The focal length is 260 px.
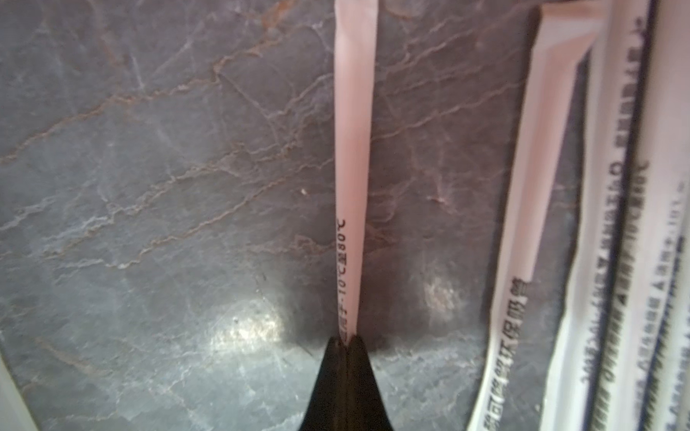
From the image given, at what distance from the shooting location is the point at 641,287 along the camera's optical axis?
0.093 m

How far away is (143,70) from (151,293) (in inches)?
2.89

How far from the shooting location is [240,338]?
102 millimetres

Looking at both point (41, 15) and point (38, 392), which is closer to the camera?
point (41, 15)

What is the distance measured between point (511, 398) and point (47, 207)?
187mm

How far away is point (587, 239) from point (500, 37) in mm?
71

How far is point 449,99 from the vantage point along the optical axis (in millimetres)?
82

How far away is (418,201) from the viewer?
89 mm

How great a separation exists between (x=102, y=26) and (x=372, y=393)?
0.426ft

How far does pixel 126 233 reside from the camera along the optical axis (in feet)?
0.306

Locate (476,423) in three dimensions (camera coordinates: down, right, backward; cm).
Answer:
(7.9, 5.4, -10.8)

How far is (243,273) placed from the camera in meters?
0.096

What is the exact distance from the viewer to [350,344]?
0.095m

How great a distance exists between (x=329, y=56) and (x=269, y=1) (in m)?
0.023

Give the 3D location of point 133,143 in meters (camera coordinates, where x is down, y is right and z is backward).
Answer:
(-0.023, -0.072, -0.086)

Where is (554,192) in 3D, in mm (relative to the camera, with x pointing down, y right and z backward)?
(-7, 71, -87)

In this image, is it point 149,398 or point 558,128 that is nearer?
point 558,128

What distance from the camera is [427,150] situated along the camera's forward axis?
0.280 ft

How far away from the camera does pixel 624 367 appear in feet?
0.329

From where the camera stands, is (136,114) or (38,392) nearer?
(136,114)

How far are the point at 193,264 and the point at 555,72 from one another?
0.444 feet
